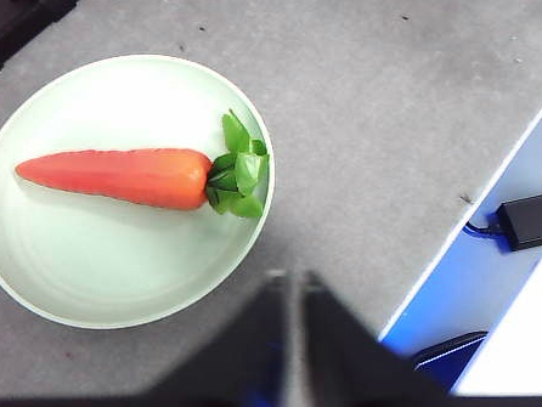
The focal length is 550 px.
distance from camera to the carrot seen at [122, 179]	367 millimetres
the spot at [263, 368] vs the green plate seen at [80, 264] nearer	the spot at [263, 368]
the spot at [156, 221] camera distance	381 millimetres
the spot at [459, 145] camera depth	386 millimetres
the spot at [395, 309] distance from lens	348 millimetres
